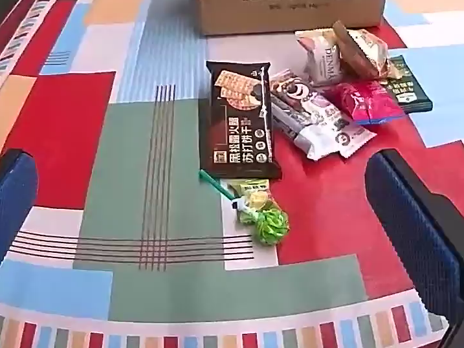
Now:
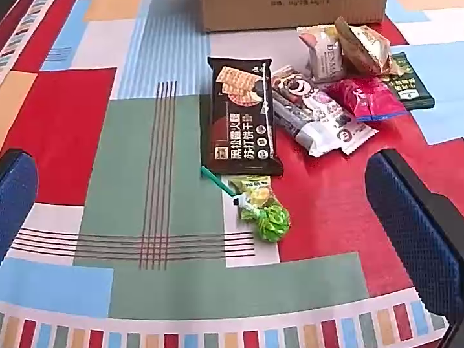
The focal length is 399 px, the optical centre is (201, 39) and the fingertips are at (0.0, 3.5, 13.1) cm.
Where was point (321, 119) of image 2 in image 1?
[319, 122]
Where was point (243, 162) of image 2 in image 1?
[241, 165]
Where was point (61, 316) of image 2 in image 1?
[61, 319]
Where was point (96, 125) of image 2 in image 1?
[95, 128]
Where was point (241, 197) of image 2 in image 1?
[239, 201]
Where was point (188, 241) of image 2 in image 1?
[187, 244]
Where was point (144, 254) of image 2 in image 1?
[143, 257]
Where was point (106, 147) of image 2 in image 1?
[105, 151]
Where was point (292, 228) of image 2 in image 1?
[291, 231]
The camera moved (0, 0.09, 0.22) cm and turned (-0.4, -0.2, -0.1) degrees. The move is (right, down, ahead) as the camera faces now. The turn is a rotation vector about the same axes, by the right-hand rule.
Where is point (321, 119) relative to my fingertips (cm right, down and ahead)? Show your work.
Same point in image 1: (319, 122)
Lens distortion: small
Corrected for the turn = (319, 122) rotated by (0.4, 0.2, 0.1) degrees = (320, 119)
Disparity in x = 320 - 321 = -1 px, too small to triangulate
Depth ~ 33.6 cm
Right of the camera ~ 10.6 cm
Down from the camera ~ 7.1 cm
Offset = (right, down, depth) - fingertips = (10.6, 7.1, 33.6) - (0.0, 3.5, 13.1) = (10.6, 3.6, 20.5) cm
Between the fingers? no
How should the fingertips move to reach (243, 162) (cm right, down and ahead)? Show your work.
Same point in image 1: (241, 165)
Lens distortion: small
Corrected for the turn = (241, 165) rotated by (0.4, 0.2, 0.1) degrees = (242, 162)
Disparity in x = 242 - 243 = -1 px, too small to triangulate
Depth ~ 29.9 cm
Right of the camera ~ 3.3 cm
Down from the camera ~ 9.6 cm
Offset = (right, down, depth) - fingertips = (3.3, 9.6, 29.9) - (0.0, 3.5, 13.1) = (3.3, 6.1, 16.8) cm
Between the fingers? no
